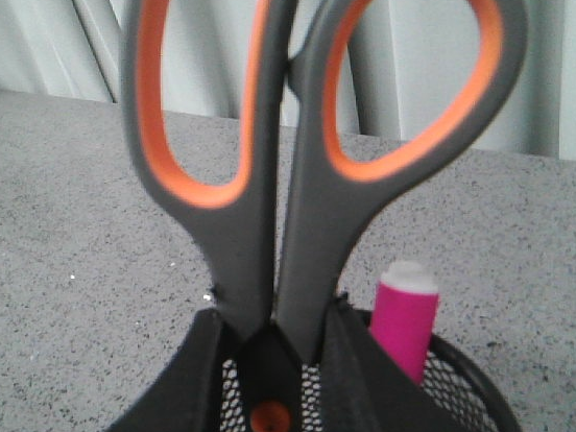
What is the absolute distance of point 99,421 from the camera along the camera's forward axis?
251 millimetres

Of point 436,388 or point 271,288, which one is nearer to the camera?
point 271,288

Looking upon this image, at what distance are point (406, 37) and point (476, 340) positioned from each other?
0.738ft

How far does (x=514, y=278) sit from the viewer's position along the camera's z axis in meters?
0.280

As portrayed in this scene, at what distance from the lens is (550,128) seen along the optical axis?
0.375 m

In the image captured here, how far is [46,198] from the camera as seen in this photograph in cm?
45.4

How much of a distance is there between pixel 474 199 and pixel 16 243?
34.3cm

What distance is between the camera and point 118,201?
42.6 cm

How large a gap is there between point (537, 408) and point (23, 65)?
743 mm

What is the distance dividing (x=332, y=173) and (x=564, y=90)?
0.321 metres

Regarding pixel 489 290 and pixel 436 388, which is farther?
pixel 489 290

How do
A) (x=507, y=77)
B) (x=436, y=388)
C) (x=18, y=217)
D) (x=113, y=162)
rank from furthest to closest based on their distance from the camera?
(x=113, y=162)
(x=18, y=217)
(x=436, y=388)
(x=507, y=77)

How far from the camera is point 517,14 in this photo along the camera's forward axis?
8.3cm

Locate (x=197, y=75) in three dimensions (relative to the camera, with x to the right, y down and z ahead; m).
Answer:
(-0.093, -0.144, 0.522)

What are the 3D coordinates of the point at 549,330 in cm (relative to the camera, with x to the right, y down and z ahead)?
(12.4, 5.4, 24.9)

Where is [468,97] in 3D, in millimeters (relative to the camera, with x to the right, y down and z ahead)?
(31, -20, 88)

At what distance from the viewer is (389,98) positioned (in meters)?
0.423

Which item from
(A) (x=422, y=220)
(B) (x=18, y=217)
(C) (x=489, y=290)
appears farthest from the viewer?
(B) (x=18, y=217)

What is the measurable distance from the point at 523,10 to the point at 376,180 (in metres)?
0.036

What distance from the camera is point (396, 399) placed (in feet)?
0.252

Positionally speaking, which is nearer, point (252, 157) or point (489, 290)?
point (252, 157)

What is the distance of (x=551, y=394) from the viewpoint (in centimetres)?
22.2

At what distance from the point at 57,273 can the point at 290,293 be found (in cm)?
30.0
